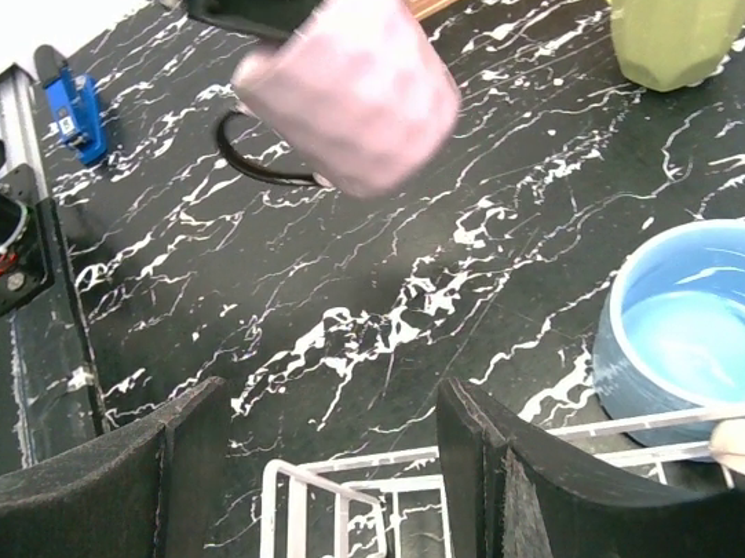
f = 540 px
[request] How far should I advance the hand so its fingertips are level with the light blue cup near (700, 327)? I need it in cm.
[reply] 10.7 centimeters.
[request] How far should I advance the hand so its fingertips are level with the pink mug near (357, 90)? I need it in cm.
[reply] 14.9 centimeters.
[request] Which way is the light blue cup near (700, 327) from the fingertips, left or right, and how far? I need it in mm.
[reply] 200 millimeters to the right.
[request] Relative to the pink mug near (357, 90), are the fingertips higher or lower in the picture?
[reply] Lower.
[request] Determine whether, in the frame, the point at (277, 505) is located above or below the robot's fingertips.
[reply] Below.
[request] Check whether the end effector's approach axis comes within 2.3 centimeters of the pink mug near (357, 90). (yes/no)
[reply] Yes.
